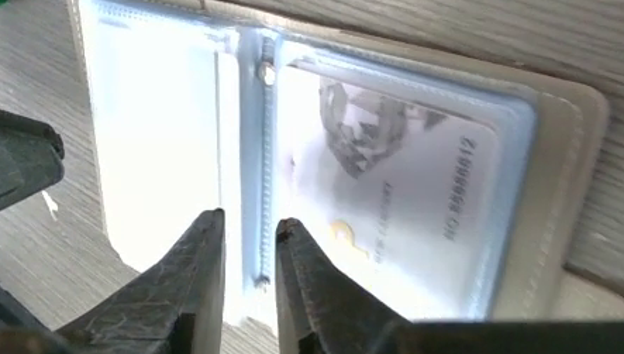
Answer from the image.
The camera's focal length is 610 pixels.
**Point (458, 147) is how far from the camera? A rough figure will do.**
13 centimetres

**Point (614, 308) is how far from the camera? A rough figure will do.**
13 centimetres

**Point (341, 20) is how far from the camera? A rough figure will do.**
14 centimetres

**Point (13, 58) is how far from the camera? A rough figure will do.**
24 centimetres

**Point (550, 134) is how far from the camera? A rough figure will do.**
13 centimetres

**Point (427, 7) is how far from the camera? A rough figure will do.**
13 centimetres

